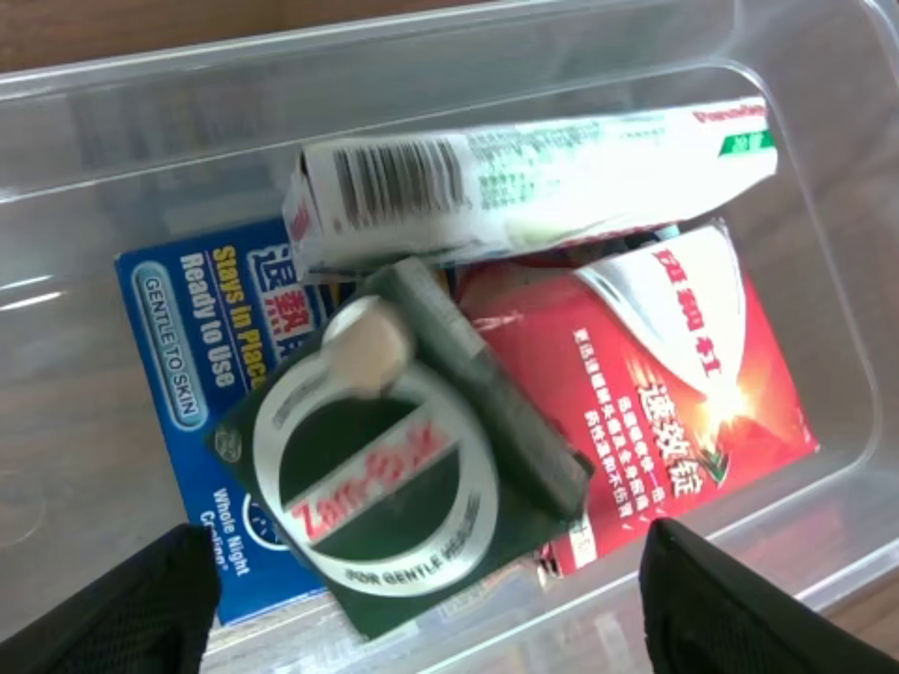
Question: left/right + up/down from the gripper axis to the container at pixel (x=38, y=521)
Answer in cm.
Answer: 10.8 left, 5.2 down

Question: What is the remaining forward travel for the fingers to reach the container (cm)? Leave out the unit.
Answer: 6.2

